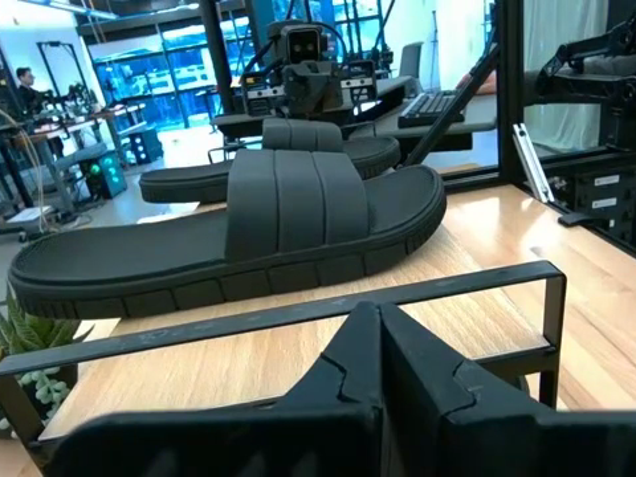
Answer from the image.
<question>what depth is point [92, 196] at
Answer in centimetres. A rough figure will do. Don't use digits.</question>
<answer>four hundred forty-seven centimetres</answer>
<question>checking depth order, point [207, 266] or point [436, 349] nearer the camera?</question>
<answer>point [436, 349]</answer>
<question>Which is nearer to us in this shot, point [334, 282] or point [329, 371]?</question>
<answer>point [329, 371]</answer>
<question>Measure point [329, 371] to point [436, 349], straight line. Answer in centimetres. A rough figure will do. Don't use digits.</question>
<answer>two centimetres</answer>
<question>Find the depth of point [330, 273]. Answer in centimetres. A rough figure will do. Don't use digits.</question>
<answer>twenty-three centimetres</answer>
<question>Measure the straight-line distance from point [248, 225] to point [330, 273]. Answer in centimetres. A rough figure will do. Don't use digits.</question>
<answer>five centimetres</answer>
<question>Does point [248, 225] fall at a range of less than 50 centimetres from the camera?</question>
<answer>yes</answer>
